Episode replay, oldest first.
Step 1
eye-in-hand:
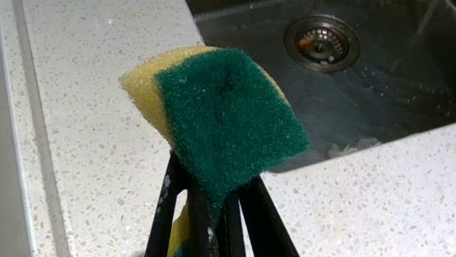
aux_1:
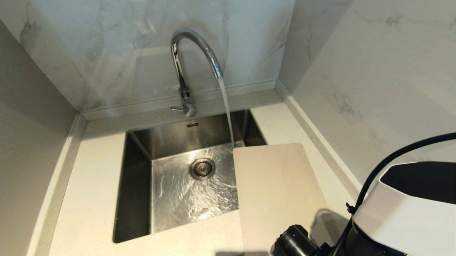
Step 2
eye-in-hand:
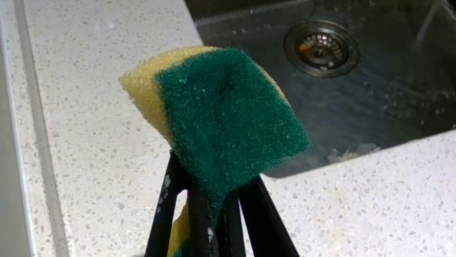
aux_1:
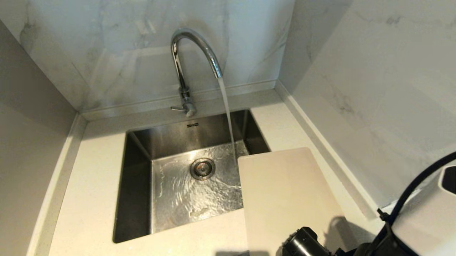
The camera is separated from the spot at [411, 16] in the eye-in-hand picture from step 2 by 0.767 meters.
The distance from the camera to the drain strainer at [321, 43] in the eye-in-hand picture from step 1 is 0.712 meters.
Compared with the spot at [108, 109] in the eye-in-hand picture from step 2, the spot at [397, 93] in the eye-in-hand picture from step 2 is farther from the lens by 0.333 meters.
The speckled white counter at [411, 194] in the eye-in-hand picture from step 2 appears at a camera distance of 0.339 meters.
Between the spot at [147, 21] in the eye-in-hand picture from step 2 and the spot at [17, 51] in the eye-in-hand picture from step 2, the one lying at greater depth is the spot at [147, 21] in the eye-in-hand picture from step 2.
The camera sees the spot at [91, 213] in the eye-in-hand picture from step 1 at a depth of 0.299 meters.
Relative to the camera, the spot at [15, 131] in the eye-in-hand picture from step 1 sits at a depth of 0.275 meters.
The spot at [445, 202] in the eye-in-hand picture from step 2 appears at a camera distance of 0.339 meters.
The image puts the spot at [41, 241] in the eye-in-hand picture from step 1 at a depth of 0.252 meters.
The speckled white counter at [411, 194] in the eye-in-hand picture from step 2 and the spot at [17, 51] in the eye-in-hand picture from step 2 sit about 0.313 meters from each other.
